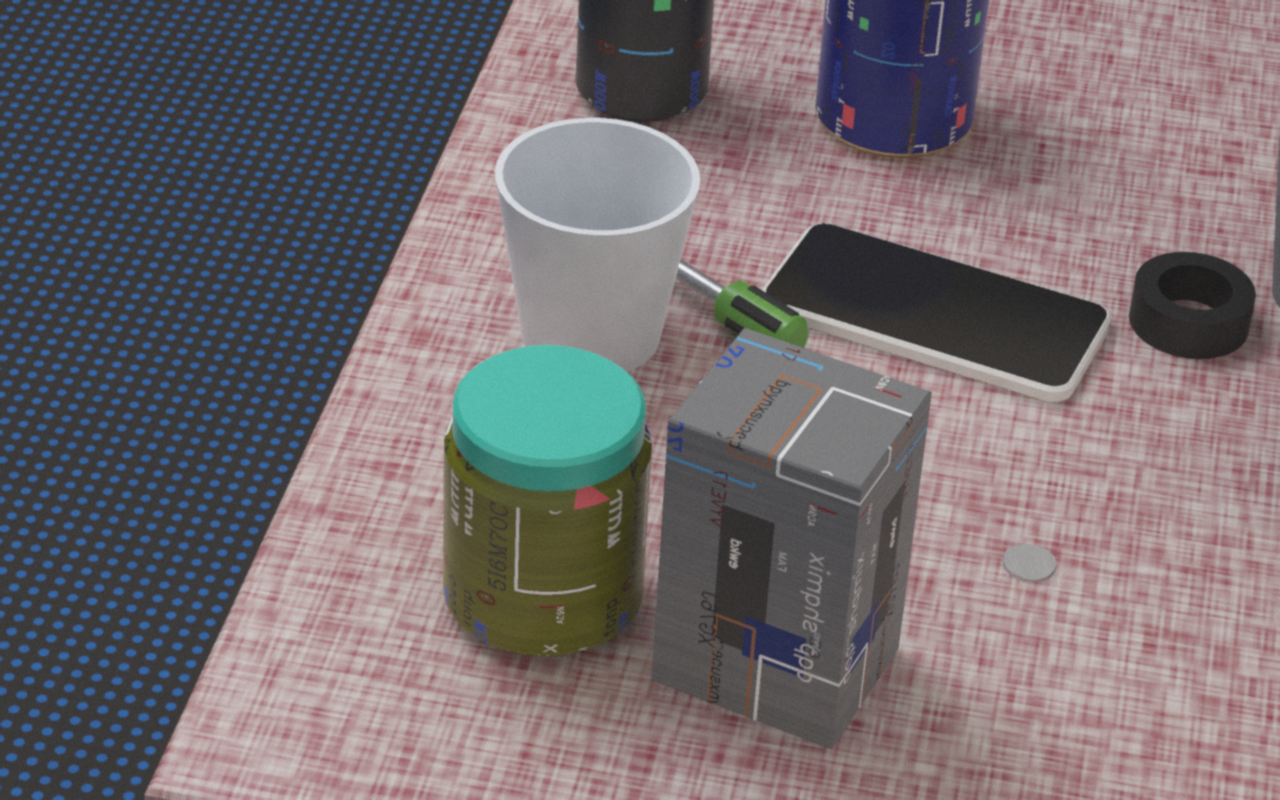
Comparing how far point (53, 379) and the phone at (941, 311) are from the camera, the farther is point (53, 379).
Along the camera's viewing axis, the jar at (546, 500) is 3.7 feet out.
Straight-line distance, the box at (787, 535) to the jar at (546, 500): 0.3 feet.
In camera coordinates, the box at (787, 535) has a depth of 3.6 feet.
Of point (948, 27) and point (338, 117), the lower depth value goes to point (948, 27).
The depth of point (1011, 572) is 4.0 feet.
